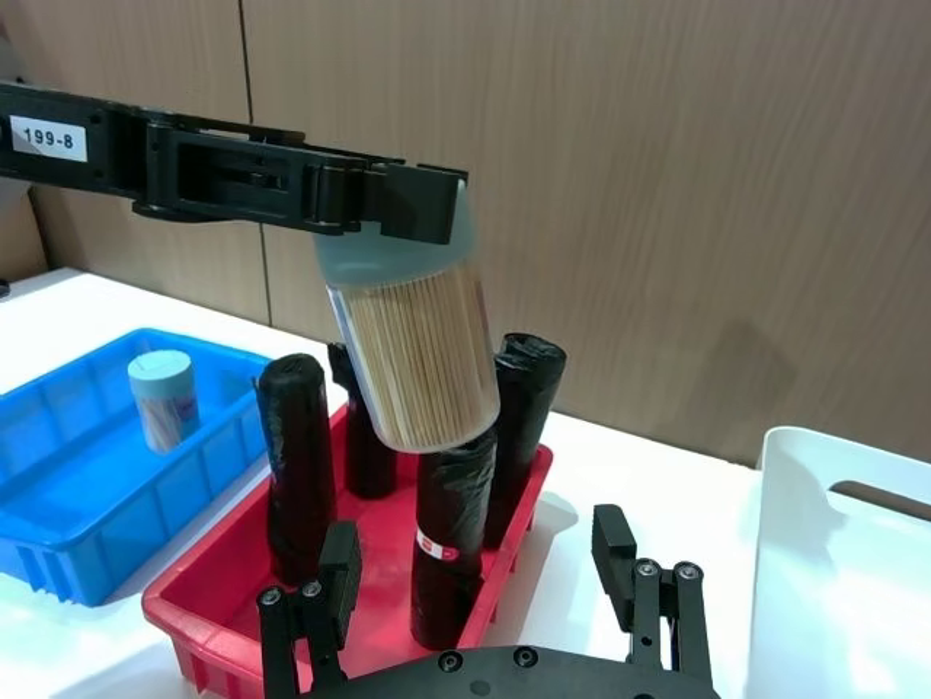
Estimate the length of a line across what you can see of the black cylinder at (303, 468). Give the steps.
Real size ≈ 3.7 cm
Edge pixels: (271, 471), (331, 466)
Apparent size = √((331 - 271)² + (471 - 466)²) = 60 px
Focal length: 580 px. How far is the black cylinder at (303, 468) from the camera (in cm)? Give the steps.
Depth = focal length · real size / apparent size = 580 · 3.7 / 60 = 35.8 cm
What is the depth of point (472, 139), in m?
0.541
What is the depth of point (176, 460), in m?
0.408
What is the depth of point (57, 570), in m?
0.354
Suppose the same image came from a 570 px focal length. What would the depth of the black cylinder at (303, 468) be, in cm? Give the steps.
Depth = focal length · real size / apparent size = 570 · 3.7 / 60 = 35.1 cm
